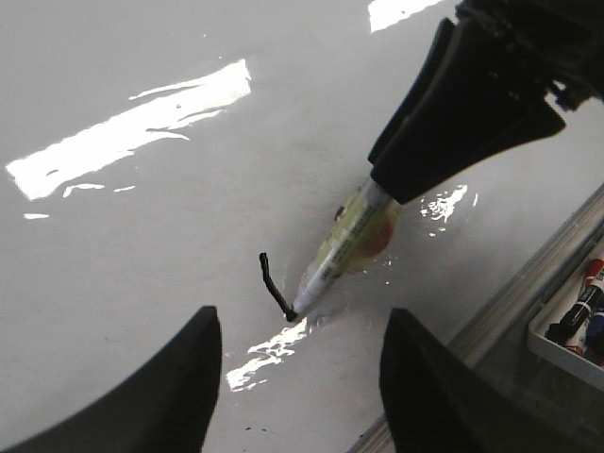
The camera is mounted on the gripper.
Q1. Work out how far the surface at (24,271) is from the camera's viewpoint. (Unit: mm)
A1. 213 mm

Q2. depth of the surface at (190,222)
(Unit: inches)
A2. 9.7 in

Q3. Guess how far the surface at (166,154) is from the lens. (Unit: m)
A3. 0.253 m

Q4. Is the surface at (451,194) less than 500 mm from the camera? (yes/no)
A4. yes

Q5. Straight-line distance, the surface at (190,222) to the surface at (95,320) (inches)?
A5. 2.5 in

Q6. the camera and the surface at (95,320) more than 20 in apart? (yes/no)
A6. no

